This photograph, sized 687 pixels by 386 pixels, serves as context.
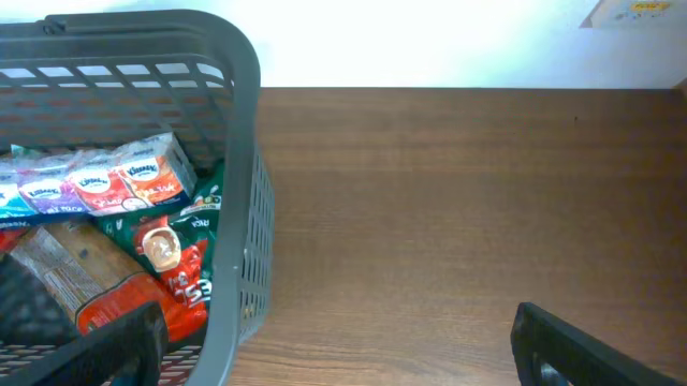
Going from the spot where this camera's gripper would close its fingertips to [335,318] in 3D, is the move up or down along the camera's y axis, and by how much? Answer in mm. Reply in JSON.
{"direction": "down", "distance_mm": 133}

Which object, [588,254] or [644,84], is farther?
[644,84]

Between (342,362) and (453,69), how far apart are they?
450mm

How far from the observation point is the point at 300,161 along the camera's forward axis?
53.9 cm

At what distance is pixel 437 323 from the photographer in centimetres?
45.4

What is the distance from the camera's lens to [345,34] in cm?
47.4

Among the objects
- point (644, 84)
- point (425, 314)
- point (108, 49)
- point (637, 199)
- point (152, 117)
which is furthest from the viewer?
point (644, 84)

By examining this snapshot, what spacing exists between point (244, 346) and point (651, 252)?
56.6 cm

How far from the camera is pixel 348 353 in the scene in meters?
0.446

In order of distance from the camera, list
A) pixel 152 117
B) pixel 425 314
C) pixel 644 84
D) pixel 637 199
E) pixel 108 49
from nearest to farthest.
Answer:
1. pixel 108 49
2. pixel 152 117
3. pixel 425 314
4. pixel 637 199
5. pixel 644 84

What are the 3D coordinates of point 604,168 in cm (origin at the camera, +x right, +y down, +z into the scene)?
(39.6, -3.5, 51.6)

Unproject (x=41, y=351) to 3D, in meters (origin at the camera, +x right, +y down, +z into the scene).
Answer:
(-0.349, 0.186, 0.403)

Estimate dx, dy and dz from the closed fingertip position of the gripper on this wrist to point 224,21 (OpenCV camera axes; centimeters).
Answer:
(-9.0, -16.8, 17.6)

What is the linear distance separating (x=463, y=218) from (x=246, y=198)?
1.196ft

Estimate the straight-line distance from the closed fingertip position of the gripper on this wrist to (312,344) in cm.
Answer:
39.4

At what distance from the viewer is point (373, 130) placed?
1.811ft

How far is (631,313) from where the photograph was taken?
1.472 feet

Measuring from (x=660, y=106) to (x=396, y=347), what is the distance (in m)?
0.560

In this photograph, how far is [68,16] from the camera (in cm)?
28.2

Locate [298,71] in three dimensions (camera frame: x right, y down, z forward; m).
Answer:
(-0.065, -0.190, 0.547)

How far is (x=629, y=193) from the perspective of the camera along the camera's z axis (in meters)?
0.502

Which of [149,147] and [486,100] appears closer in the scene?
[149,147]

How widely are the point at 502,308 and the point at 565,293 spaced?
87 mm

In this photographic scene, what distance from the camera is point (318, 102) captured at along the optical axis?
574 millimetres

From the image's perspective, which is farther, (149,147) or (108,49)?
(149,147)

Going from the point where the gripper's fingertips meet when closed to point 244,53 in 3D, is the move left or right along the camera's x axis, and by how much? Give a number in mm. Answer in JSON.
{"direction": "left", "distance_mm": 72}

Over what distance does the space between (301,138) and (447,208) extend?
24.7cm
